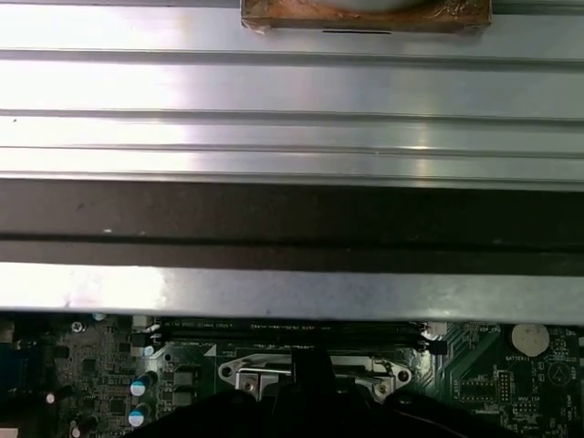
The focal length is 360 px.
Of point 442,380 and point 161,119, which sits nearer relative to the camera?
point 442,380

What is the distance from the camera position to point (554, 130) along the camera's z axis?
23.4cm

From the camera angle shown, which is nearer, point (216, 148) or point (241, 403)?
point (241, 403)

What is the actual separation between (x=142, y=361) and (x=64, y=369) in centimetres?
4.3

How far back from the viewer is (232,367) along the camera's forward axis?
0.628 ft

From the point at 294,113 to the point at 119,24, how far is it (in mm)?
128

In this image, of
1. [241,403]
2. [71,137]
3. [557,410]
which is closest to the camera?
[241,403]

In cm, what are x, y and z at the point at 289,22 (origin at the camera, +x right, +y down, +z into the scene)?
(0.0, -12.7, 22.7)

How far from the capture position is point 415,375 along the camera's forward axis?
0.192 metres

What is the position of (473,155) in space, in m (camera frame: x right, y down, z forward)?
(0.119, -0.044, 0.235)

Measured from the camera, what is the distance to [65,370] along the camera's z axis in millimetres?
193

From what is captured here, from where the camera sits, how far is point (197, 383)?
0.630 ft

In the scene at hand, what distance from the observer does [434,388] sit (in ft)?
0.630

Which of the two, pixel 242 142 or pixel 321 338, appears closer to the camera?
pixel 321 338

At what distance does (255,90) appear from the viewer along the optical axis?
233mm

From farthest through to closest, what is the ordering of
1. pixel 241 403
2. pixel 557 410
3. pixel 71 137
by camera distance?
pixel 71 137 → pixel 557 410 → pixel 241 403

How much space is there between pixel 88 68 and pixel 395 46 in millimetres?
199

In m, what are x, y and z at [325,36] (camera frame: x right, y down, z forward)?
(0.023, -0.120, 0.233)

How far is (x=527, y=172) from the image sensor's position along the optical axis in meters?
0.233

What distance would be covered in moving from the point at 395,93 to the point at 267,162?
0.094 metres

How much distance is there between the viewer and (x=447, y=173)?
0.233 meters

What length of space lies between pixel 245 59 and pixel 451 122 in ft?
0.457

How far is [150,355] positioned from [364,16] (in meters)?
0.235
